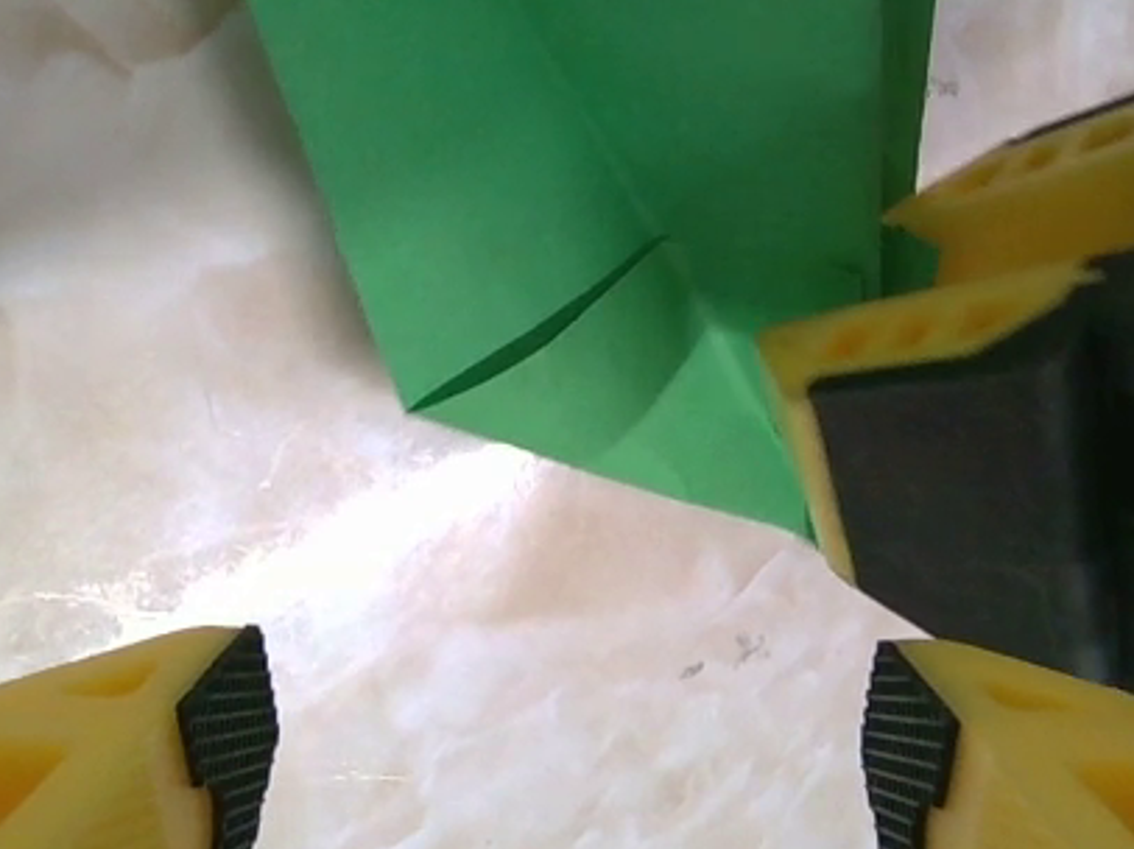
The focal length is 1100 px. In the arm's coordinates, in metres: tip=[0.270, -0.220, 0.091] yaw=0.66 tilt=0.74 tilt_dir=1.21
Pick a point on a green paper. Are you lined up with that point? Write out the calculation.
Green paper: pixel (610, 26)
Where the gripper would land if lowered vertically: (231, 485)
Error right in the picture: about 0.049 m
Error up in the picture: about 0.066 m
Picture right, in the arm's axes = (cos(yaw), sin(yaw)) = (cos(0.66), sin(0.66)) = (0.790, 0.613)
Picture up, in the arm's axes = (-sin(yaw), cos(yaw)) = (-0.613, 0.790)
Move = error right * picture right + error up * picture up = 0.049 * (0.790, 0.613) + 0.066 * (-0.613, 0.790) = (-0.002, 0.082) m
Target = tip + move = (0.270, -0.220) + (-0.002, 0.082) = (0.268, -0.138) m
Length of the move = sqrt((-0.002)^2 + 0.082^2) = 0.082 m
Lined up (within 0.02 m)? 0.082 >= 0.02, so no
